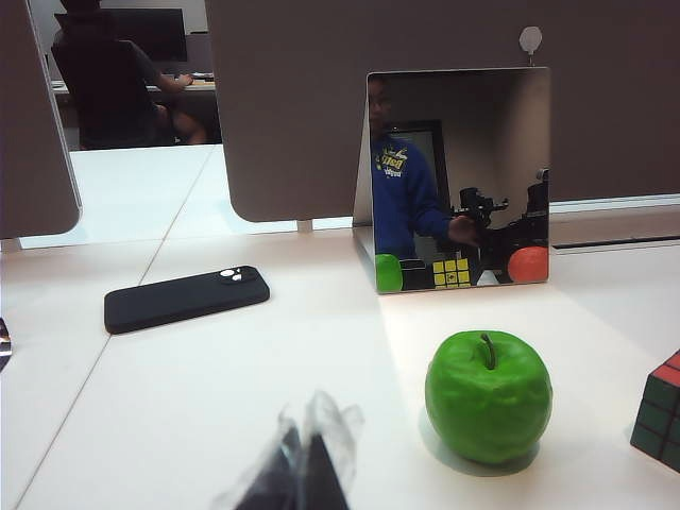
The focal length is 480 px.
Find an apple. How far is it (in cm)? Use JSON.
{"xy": [488, 396], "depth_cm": 28.1}
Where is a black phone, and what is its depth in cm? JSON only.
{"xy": [186, 299], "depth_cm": 50.5}
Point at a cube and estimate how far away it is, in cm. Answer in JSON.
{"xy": [661, 410], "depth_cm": 30.2}
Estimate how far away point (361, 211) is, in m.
0.669
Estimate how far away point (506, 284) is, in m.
0.541
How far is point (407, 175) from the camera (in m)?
0.513
